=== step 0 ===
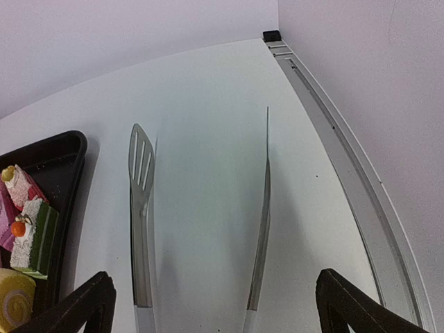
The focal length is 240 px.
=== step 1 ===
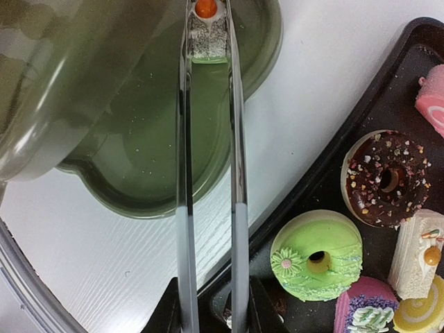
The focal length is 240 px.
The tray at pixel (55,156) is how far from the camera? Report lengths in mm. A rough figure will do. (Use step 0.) 252 mm
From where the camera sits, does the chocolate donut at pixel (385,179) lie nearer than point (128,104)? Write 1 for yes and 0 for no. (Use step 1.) 1
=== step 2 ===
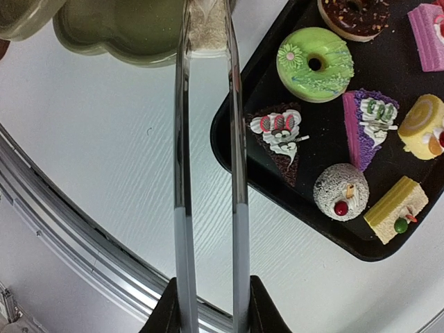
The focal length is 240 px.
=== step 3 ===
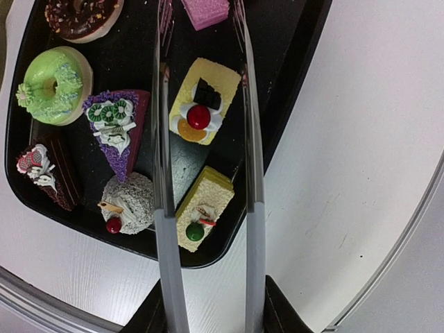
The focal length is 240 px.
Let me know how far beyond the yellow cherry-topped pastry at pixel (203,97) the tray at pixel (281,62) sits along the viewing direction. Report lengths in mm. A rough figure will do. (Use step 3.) 44 mm
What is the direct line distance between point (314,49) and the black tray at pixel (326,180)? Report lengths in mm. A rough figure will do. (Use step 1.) 102 mm
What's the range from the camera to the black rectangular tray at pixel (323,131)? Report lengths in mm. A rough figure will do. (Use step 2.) 212 mm
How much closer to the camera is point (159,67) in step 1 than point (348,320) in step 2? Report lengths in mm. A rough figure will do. 68 mm
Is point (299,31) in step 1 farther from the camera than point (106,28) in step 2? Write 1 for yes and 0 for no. 0
